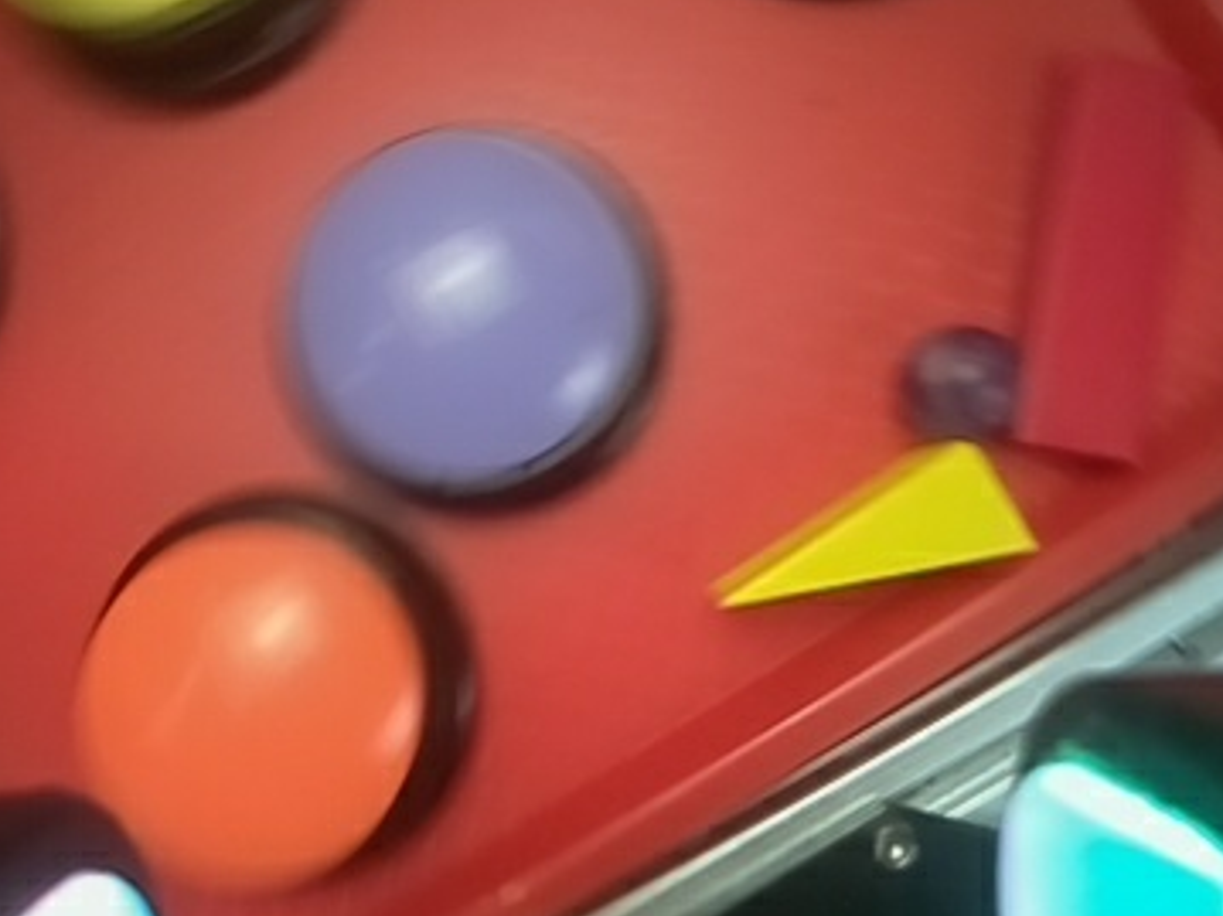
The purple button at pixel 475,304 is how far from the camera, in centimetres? approximately 23 cm
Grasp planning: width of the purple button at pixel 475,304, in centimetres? approximately 8 cm
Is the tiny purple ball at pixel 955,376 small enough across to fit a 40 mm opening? yes
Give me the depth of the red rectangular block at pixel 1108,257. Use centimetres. approximately 25 cm
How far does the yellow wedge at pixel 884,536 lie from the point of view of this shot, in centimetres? approximately 23 cm
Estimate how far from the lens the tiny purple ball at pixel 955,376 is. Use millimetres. approximately 240 mm
